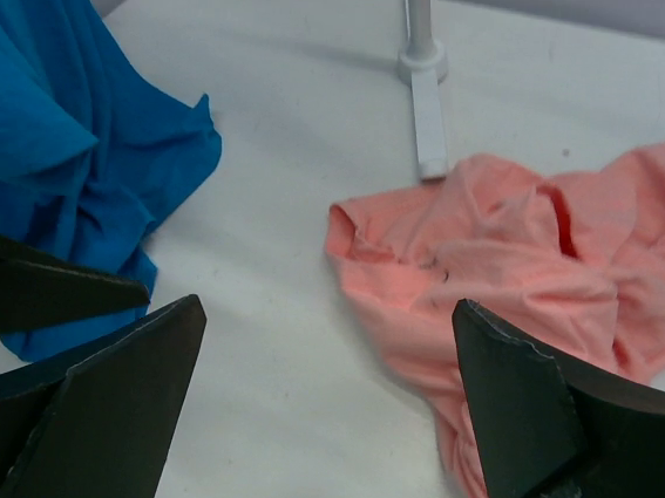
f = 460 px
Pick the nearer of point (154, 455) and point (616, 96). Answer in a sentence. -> Pretty sure it's point (154, 455).
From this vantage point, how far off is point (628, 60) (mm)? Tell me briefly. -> Maybe 533 mm.
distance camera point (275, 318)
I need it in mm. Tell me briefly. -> Maybe 418 mm.
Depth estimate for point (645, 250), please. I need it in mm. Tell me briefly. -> About 367 mm.
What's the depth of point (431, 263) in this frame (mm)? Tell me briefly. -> Estimated at 370 mm.
